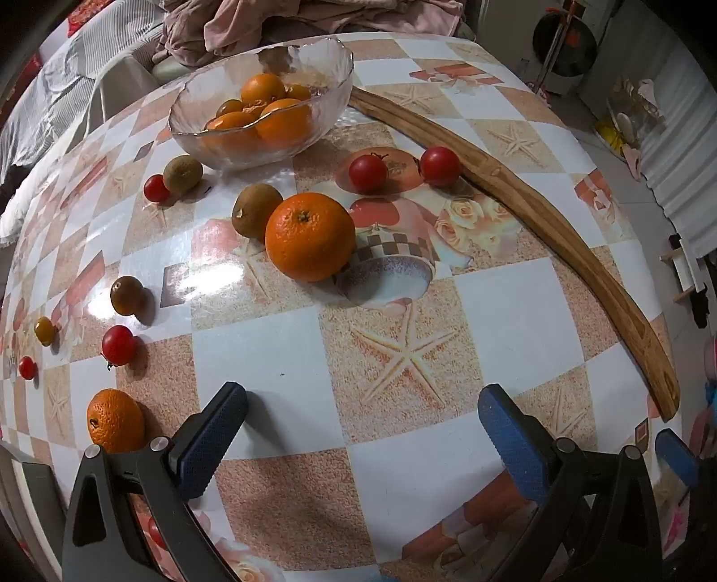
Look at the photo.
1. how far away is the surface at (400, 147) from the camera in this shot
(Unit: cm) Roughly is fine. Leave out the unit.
16
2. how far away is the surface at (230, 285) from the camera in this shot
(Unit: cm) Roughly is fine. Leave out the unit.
13
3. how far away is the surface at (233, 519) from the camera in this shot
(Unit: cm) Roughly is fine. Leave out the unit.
9
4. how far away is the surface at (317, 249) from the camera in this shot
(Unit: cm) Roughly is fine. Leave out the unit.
10
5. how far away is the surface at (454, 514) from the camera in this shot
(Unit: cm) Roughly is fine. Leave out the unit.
9
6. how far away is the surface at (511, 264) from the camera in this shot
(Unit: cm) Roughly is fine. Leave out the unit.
13
